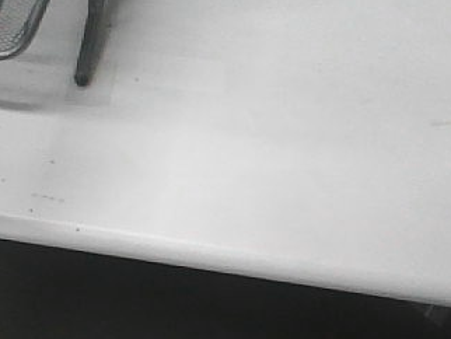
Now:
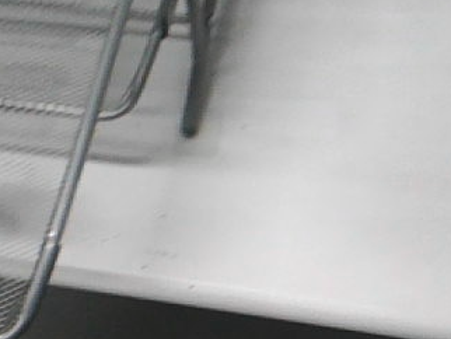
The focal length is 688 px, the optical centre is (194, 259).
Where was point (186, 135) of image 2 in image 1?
[78, 84]
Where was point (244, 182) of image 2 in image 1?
[136, 132]
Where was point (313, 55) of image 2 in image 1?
[205, 16]
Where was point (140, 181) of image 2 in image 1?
[31, 126]
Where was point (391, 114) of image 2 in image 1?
[277, 75]
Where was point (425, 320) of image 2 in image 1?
[303, 262]
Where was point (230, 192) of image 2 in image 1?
[122, 140]
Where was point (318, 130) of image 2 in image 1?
[209, 87]
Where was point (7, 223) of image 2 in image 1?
out of view
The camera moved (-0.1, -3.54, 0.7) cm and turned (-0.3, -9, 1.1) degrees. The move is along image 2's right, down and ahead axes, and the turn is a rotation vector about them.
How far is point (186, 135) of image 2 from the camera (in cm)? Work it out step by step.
In image 1: (78, 84)
Lens distortion: small
Without the rotation = (78, 84) rotated by (0.3, 9, -1.1) degrees = (184, 84)
Shift in y = 84 − 135 = -51 px
Pixels from centre = 84 − 259 = -175 px
Depth = (focal length × move down − pixels from centre × move ahead) / shift = (688 × (-3.54) − (-175) × 0.7) / (-51) = (-2435.52 − (-122.5)) / (-51) = -2313.02 / (-51) = 45.4 cm
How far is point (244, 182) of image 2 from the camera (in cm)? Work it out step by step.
In image 1: (136, 132)
Lens distortion: small
Without the rotation = (136, 132) rotated by (0.3, 9, -1.1) degrees = (242, 129)
Shift in y = 129 − 182 = -53 px
Pixels from centre = 129 − 259 = -130 px
Depth = (focal length × move down − pixels from centre × move ahead) / shift = (688 × (-3.54) − (-130) × 0.7) / (-53) = (-2435.52 − (-91)) / (-53) = -2344.52 / (-53) = 44.2 cm
